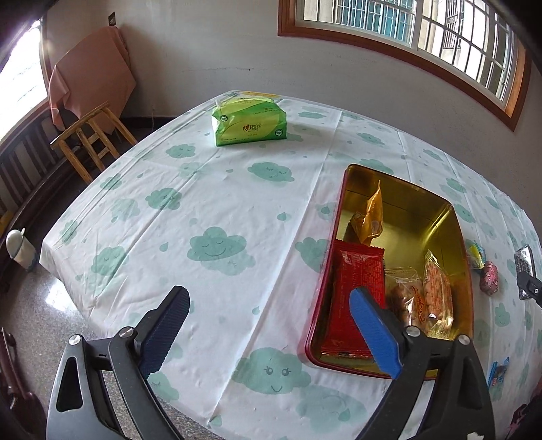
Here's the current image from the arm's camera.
> I'd like the distance from the camera to the spot at (303, 357). Give it in centimetres. Tell me briefly.
The depth is 16.1 cm.
> From this vantage point, how far off is the spot at (325, 232)? Give it in centimetres. Tell me briefly.
About 24.5 cm.
> Along the viewing direction, how far away is the spot at (312, 272)? Give it in centimetres. Tell me briefly.
Around 21.3 cm.
> what is distance of the spot at (185, 202) to the camera
Give it in centimetres. Tell me briefly.
Roughly 27.2 cm.
> Checking: how far is the spot at (362, 199) from my camera right now? Give it in centimetres. Tell me briefly.
Roughly 27.5 cm.
> How far from the camera would you say the spot at (193, 282) is? Give it in centimetres. Tell me briefly.
Around 20.4 cm.
> Give me the depth of the spot at (320, 342). Give it in centimetres. Tell me briefly.
14.4 cm or so.
